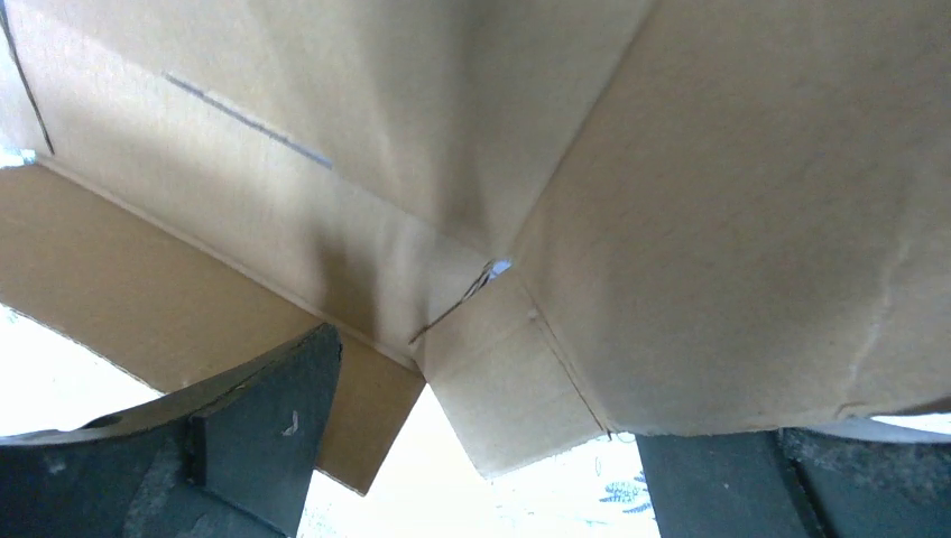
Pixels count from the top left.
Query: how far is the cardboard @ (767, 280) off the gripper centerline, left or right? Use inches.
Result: 1.8 inches to the right
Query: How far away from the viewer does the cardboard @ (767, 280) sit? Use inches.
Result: Approximately 2.9 inches
